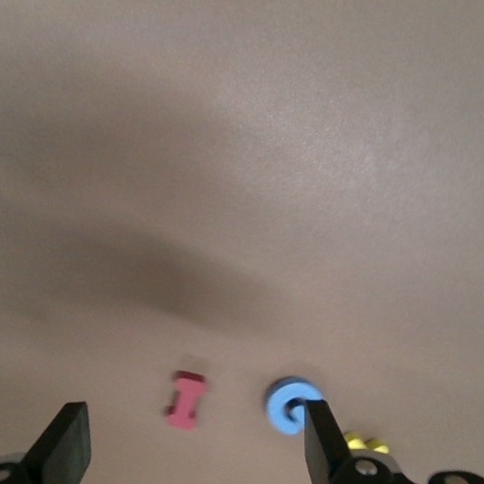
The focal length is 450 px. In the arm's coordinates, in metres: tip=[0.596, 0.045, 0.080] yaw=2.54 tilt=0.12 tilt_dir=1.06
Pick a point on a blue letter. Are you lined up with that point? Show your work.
Blue letter: at (290, 405)
Where the gripper would land: (203, 325)
Gap right in the image ≈ 0.049 m
Gap up in the image ≈ -0.048 m
Image right, in the arm's axes = (cos(yaw), sin(yaw)) = (cos(2.54), sin(2.54)) = (-0.824, 0.566)
Image up, in the arm's axes = (-sin(yaw), cos(yaw)) = (-0.566, -0.824)
Move = gap right × image right + gap up × image up = 0.049 × (-0.824, 0.566) + (-0.048) × (-0.566, -0.824) = (-0.013, 0.067) m
Target = tip + move = (0.596, 0.045) + (-0.013, 0.067) = (0.583, 0.112) m
Distance to move = √((-0.013)² + 0.067²) = 0.068 m
Lined up (within 0.02 m)? 0.068 ≥ 0.02, so no
